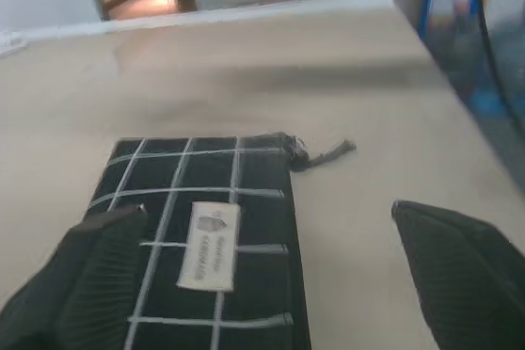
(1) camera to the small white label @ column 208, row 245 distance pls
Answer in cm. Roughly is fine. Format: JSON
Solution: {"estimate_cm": 17}
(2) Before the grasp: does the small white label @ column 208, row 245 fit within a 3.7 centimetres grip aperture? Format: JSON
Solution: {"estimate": true}
